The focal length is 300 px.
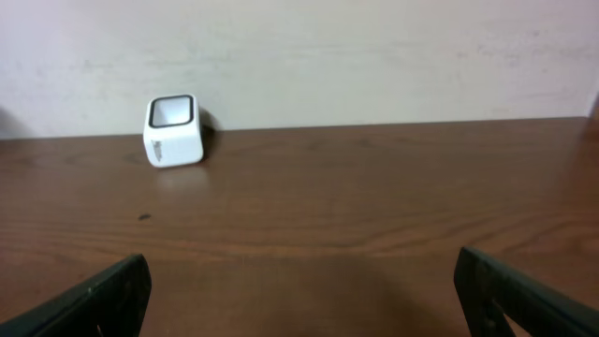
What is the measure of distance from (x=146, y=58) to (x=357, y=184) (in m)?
0.437

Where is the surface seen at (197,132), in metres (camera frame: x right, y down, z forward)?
(-0.154, -0.054, 0.474)

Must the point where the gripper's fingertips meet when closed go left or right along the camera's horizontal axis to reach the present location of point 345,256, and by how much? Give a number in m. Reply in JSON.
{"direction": "right", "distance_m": 0.051}

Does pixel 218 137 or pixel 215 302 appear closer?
pixel 215 302

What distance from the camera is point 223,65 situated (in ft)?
1.796

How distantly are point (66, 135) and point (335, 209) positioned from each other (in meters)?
0.602

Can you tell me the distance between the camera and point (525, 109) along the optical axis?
57.3 centimetres

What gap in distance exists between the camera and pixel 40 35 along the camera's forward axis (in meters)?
0.531

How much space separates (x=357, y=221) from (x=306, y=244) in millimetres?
70

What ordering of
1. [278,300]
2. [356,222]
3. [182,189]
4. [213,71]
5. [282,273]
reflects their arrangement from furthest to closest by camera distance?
[213,71]
[182,189]
[356,222]
[282,273]
[278,300]

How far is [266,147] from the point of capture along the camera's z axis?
54.3 cm

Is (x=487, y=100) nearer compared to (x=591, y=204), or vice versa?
(x=591, y=204)

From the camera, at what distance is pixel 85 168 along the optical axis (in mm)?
515

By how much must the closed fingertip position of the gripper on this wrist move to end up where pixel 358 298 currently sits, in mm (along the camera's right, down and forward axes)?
(56, 83, 179)

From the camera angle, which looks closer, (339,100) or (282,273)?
(282,273)

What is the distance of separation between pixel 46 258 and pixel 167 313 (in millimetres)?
179

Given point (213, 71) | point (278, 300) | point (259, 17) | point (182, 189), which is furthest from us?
point (213, 71)

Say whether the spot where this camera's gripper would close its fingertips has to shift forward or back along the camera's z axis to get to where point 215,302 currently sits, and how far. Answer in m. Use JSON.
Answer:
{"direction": "forward", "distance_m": 0.183}

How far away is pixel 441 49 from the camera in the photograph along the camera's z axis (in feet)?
1.708

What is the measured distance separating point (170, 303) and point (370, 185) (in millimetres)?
279

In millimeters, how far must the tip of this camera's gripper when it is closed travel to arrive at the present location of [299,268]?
222

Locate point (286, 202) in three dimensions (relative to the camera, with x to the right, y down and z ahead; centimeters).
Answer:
(-1.3, 4.7, 40.0)

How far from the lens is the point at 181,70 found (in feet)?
1.821

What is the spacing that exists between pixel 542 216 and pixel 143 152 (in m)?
0.610

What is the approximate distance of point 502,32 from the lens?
19.82 inches

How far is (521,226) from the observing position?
13.34 inches

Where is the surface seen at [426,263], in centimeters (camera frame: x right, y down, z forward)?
(12.9, 9.6, 30.1)
